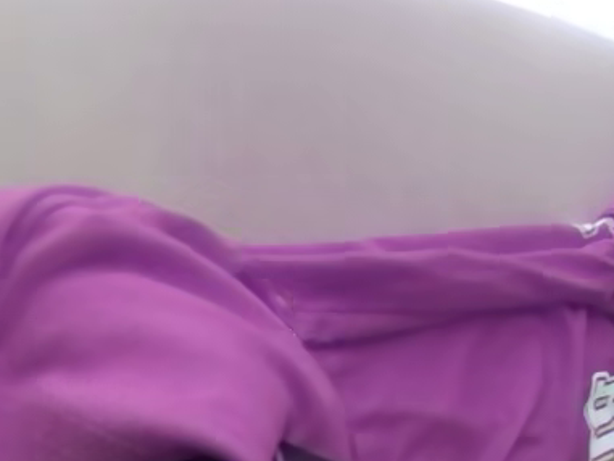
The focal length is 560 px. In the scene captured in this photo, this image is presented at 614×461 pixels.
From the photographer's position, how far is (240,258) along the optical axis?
0.24 meters

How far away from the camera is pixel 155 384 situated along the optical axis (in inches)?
3.91

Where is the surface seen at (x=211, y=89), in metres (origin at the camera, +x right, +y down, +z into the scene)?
(-0.045, -0.070, 0.264)

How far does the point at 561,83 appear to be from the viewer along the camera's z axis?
0.43 metres

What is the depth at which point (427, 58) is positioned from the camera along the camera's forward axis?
346 millimetres

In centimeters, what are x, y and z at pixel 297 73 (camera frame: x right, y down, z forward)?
(-0.4, -8.5, 29.2)

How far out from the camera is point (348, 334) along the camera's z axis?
0.25m

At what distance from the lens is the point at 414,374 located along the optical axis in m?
0.27

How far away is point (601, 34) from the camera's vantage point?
51.1 cm

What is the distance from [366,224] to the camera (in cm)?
28.7

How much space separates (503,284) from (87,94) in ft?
0.77

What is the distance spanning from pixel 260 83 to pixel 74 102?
0.309 ft

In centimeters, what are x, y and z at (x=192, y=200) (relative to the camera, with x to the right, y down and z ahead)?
(-5.1, -1.4, 24.5)

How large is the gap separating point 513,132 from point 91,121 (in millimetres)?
278

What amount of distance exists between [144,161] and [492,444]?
0.732 feet

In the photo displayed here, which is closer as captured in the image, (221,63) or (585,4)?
(221,63)

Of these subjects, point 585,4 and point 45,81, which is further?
point 585,4

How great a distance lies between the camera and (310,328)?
0.813 feet

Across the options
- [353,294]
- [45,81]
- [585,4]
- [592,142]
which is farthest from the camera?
[585,4]

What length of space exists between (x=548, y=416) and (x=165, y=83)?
0.28 meters

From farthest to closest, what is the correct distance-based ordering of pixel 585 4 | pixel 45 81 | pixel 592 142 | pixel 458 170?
1. pixel 585 4
2. pixel 592 142
3. pixel 458 170
4. pixel 45 81
